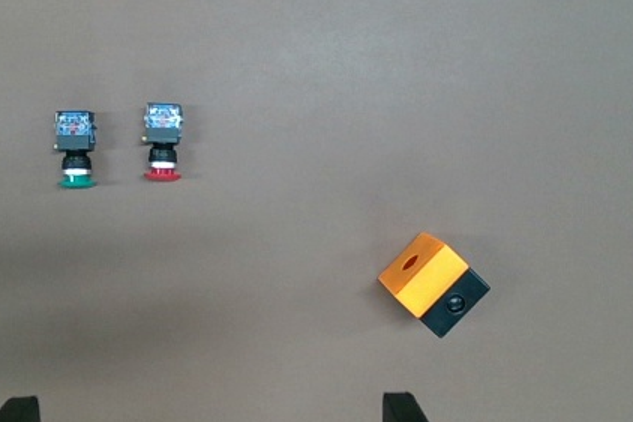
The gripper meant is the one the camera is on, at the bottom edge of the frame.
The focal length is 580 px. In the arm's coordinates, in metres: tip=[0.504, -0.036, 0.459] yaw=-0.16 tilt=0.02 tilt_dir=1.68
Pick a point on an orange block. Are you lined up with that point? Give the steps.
Orange block: pixel (432, 281)
Going straight down, the gripper lands at: (239, 207)
Gap right in the picture ≈ 0.189 m
Gap up in the picture ≈ -0.067 m
Picture right, in the arm's axes = (cos(yaw), sin(yaw)) = (cos(-0.16), sin(-0.16)) = (0.987, -0.159)
Picture up, in the arm's axes = (-sin(yaw), cos(yaw)) = (0.159, 0.987)
Move = gap right × picture right + gap up × picture up = 0.189 × (0.987, -0.159) + (-0.067) × (0.159, 0.987) = (0.176, -0.096) m
Target = tip + move = (0.504, -0.036) + (0.176, -0.096) = (0.680, -0.132) m
Length of the move = √(0.176² + (-0.096)²) = 0.200 m
Lined up (within 0.02 m)? 0.200 ≥ 0.02, so no
